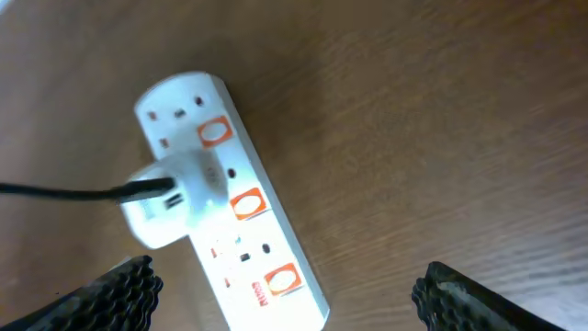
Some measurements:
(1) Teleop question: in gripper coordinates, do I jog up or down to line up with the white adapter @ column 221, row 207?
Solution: Down
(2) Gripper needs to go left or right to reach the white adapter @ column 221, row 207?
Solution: left
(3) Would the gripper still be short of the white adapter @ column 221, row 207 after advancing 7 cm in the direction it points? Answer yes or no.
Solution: Yes
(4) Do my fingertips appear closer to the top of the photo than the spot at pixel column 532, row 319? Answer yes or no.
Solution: Yes
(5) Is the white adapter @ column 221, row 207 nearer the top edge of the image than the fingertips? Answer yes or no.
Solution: Yes
